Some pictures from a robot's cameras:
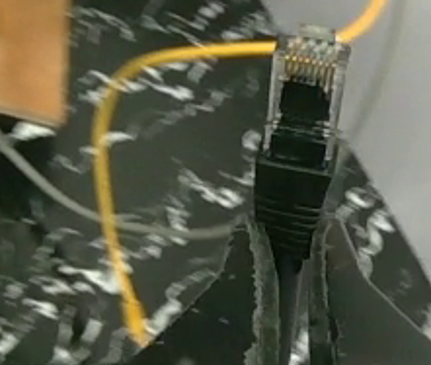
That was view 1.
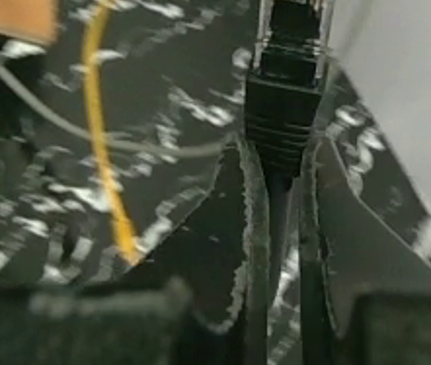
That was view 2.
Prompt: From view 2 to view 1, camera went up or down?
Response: Up.

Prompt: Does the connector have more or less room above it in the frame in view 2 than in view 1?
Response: Less.

